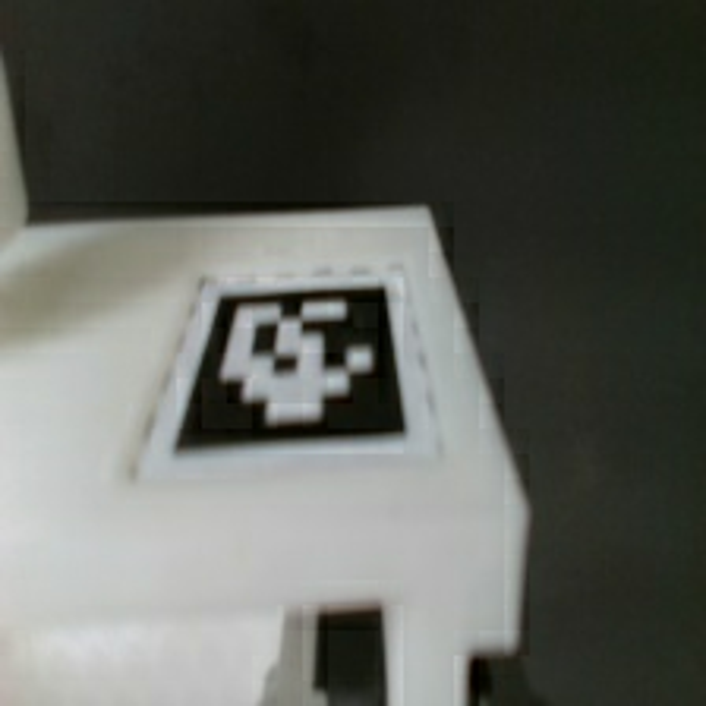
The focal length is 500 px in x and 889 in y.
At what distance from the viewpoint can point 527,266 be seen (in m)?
0.13

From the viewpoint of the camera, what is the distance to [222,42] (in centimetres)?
12.0

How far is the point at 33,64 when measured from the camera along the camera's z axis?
0.398 feet

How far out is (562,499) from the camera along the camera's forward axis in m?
0.15

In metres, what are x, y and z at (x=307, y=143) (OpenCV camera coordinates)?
(-0.013, -0.029, 0.125)

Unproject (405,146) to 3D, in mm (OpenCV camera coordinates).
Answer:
(12, -28, 125)

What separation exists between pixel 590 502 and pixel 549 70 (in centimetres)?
7.4

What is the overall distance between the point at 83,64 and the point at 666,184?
0.480 ft

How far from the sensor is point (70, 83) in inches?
4.82

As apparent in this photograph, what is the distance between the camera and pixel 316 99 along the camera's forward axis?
123 mm

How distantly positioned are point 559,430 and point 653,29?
0.06 metres

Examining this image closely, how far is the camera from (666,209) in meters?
0.13

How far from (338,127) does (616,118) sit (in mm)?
69

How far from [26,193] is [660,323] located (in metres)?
0.17

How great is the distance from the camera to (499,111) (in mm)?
123

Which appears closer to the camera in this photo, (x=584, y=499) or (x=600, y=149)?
(x=600, y=149)

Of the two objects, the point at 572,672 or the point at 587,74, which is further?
the point at 572,672

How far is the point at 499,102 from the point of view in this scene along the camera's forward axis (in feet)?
0.40

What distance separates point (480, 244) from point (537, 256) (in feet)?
0.05

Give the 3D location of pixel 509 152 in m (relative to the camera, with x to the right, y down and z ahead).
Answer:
(0.038, -0.028, 0.126)

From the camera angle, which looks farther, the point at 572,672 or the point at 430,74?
the point at 572,672
